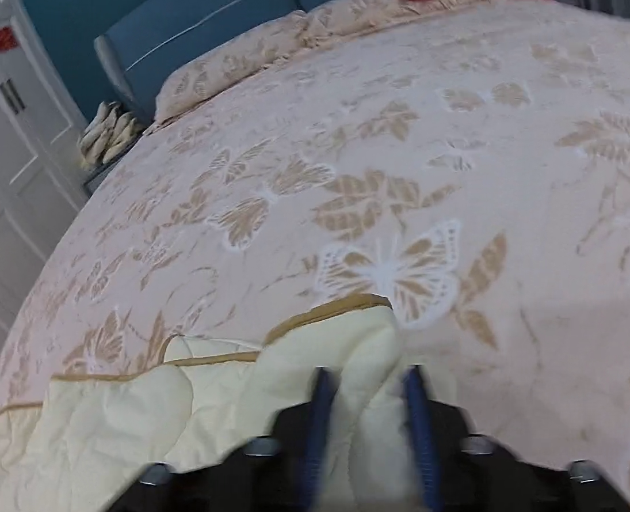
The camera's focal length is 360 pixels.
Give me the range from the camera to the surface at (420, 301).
about 0.206 m
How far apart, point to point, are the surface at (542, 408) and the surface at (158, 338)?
about 0.303 m
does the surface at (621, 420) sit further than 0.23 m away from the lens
no
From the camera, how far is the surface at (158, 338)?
about 0.301 m
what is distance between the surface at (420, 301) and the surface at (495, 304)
about 0.046 m
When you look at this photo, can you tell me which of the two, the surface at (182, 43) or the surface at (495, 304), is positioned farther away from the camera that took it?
the surface at (182, 43)
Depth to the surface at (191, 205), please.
about 0.485 m
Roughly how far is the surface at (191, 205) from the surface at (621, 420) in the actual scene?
about 0.515 m
